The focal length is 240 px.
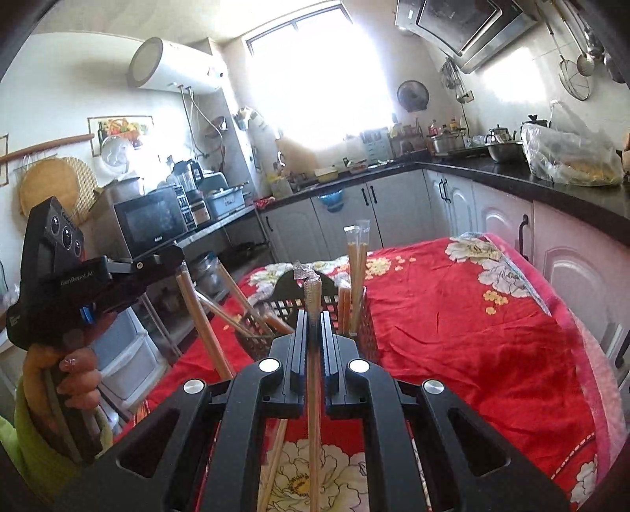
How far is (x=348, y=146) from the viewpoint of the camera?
1.986 metres

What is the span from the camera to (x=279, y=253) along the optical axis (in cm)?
191.8

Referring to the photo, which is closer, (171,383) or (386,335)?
(386,335)

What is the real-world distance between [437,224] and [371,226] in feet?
1.543

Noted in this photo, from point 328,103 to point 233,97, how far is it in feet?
3.011

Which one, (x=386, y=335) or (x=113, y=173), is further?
(x=113, y=173)

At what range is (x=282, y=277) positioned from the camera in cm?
33.5

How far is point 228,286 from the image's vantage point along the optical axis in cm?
32.7

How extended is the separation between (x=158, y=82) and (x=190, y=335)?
1.692m

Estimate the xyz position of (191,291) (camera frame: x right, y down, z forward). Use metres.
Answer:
(-0.098, 0.026, 0.176)

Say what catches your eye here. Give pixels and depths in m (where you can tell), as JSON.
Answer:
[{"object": "dark kitchen counter", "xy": [512, 177], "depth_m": 0.388}, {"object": "green sleeve", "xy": [35, 445]}, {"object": "red floral cloth", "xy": [472, 335], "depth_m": 0.274}, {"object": "black lattice utensil holder", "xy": [356, 315], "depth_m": 0.248}]

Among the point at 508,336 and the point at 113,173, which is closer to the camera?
the point at 508,336

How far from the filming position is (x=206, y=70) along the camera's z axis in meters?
1.352

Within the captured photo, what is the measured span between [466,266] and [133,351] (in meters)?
1.111

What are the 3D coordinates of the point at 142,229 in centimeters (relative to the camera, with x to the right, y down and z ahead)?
(-75.0, -13.0, 86.6)

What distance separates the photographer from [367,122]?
1910 mm

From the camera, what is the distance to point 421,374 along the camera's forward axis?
257 mm

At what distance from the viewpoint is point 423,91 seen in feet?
5.122
